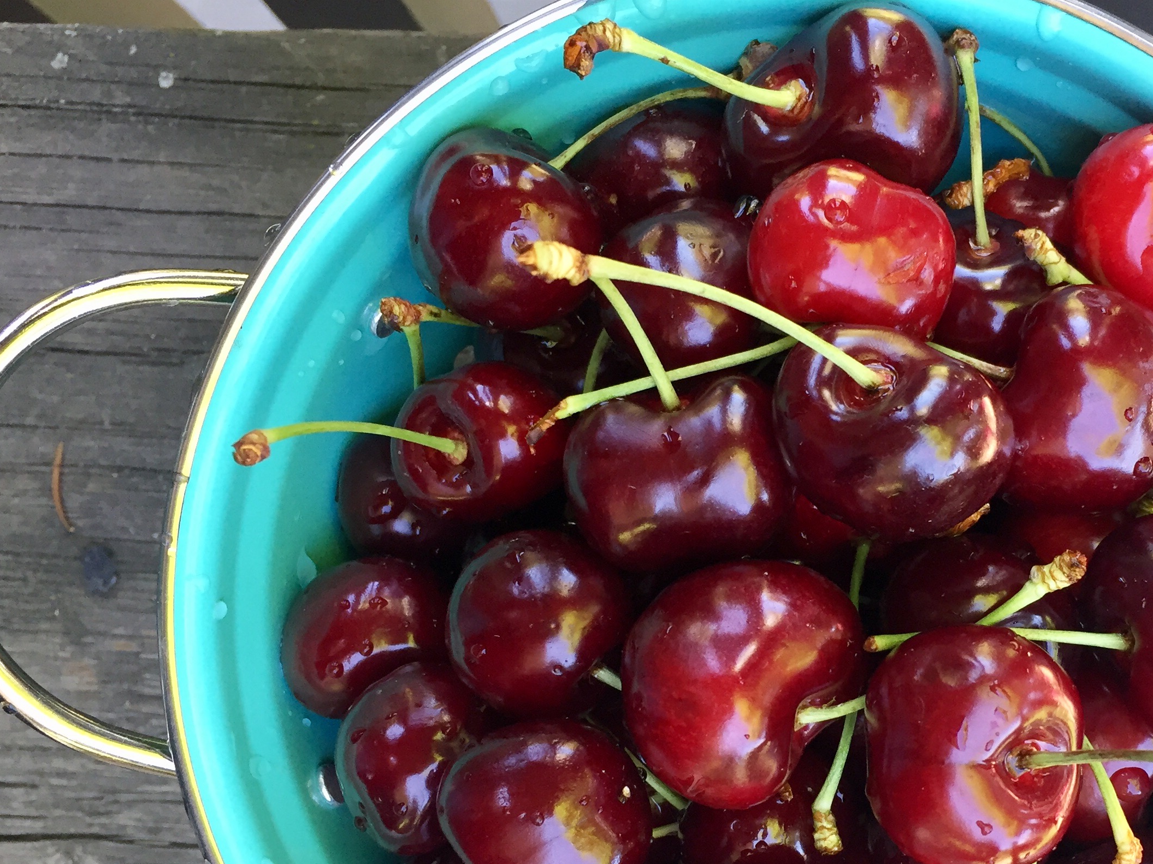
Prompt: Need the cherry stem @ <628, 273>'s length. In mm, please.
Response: close to 39mm

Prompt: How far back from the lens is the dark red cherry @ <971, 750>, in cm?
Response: Somewhere near 15.3cm.

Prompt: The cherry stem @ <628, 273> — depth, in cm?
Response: Maybe 15.9cm.

